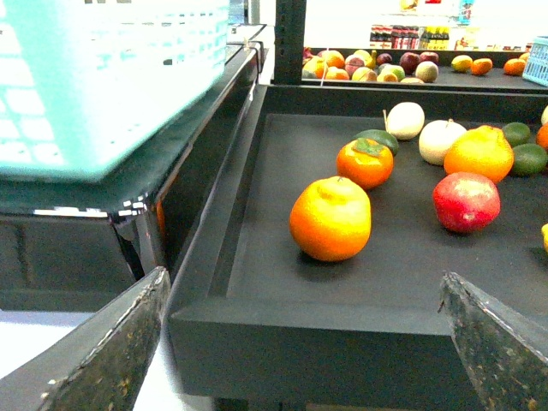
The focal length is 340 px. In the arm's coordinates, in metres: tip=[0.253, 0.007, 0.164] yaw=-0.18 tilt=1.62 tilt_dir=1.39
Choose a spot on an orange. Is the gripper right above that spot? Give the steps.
Orange: pixel (330, 217)
Spot straight below the gripper: below the image
Gap right in the image ≈ 0.052 m
Gap up in the image ≈ 0.223 m
Image right, in the arm's axes = (cos(yaw), sin(yaw)) = (cos(-0.18), sin(-0.18)) = (0.984, -0.179)
Image up, in the arm's axes = (-sin(yaw), cos(yaw)) = (0.179, 0.984)
Move = gap right * image right + gap up * image up = 0.052 * (0.984, -0.179) + 0.223 * (0.179, 0.984) = (0.091, 0.210) m
Goal = tip + move = (0.253, 0.007) + (0.091, 0.210) = (0.344, 0.217) m
Distance to move = sqrt(0.091^2 + 0.210^2) = 0.229 m
Lined up (within 0.02 m)? 0.229 >= 0.02, so no
